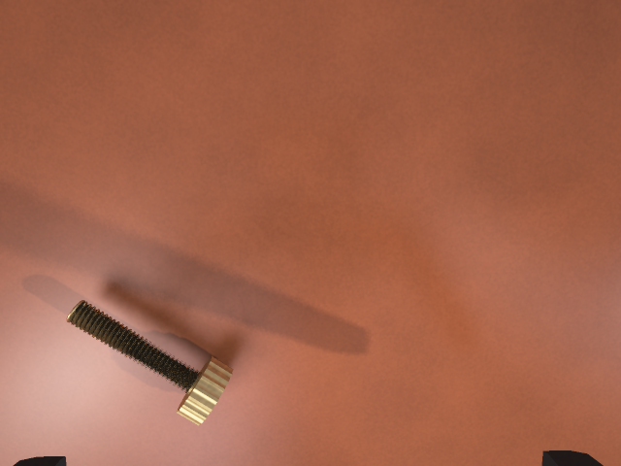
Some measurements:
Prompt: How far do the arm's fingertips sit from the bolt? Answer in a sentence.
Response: The bolt lies roughly 1.8 in from the fingertips.

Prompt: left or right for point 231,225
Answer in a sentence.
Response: In the photo, point 231,225 is found to the left of the gripper.

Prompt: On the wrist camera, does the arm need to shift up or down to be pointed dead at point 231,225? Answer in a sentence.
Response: The gripper, to aim squarely at point 231,225, must move in the image up.

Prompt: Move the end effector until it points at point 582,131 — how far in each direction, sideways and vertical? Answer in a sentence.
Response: In the plane normal to the approach direction, the tool must move to align with point 582,131 by 2.5 in to the right and 2.5 in up.

